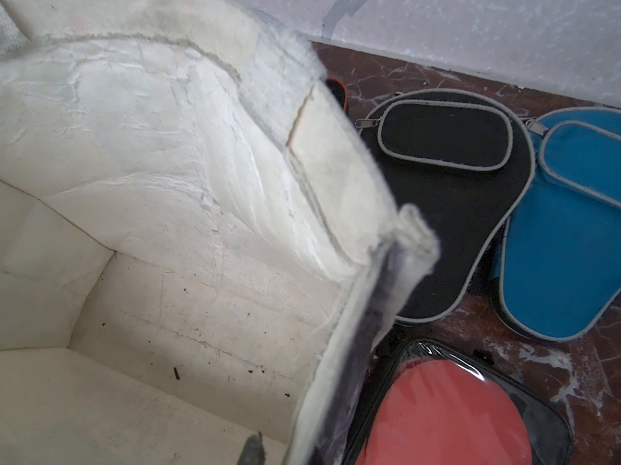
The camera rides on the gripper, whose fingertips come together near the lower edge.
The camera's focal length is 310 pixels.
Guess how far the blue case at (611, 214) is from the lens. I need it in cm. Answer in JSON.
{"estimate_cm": 33.2}

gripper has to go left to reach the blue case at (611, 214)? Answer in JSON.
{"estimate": false}

